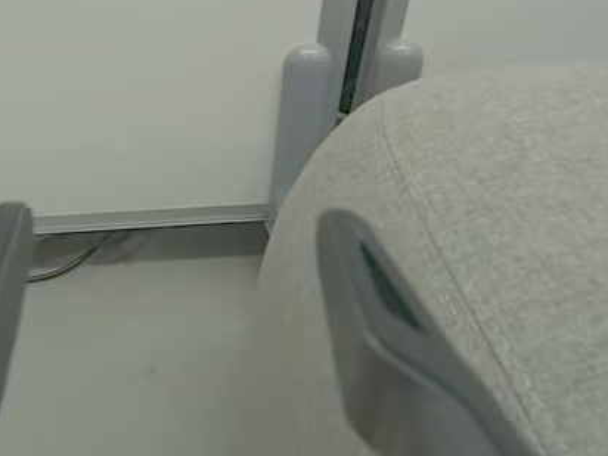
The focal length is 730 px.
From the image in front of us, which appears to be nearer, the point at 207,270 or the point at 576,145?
the point at 576,145

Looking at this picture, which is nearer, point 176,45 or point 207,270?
point 176,45

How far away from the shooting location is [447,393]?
0.075m

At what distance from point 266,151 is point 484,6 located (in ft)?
0.709

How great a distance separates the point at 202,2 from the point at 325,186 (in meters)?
0.279

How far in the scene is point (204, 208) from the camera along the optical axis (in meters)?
0.672

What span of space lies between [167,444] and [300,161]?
0.880 feet

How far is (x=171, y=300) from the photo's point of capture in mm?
683

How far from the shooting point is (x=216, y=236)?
0.766m

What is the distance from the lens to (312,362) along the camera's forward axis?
28.6cm

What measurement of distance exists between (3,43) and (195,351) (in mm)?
309

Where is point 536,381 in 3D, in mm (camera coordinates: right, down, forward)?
(60, 40, 205)

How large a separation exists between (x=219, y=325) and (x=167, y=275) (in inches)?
3.30

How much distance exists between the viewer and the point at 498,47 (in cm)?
64.3

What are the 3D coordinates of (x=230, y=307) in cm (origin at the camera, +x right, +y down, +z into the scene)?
(-7.1, 7.6, 68.9)

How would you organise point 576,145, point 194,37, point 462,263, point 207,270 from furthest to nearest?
point 207,270
point 194,37
point 576,145
point 462,263

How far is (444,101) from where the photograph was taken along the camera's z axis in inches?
12.73

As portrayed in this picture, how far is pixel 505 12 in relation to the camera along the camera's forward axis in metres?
0.622

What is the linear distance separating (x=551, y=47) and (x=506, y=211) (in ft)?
1.481

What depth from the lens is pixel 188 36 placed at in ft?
1.829

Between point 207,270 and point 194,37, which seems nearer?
point 194,37

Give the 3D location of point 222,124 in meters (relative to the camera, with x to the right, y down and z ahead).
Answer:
(-0.072, -0.089, 0.617)

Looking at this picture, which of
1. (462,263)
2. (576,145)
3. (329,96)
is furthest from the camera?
(329,96)
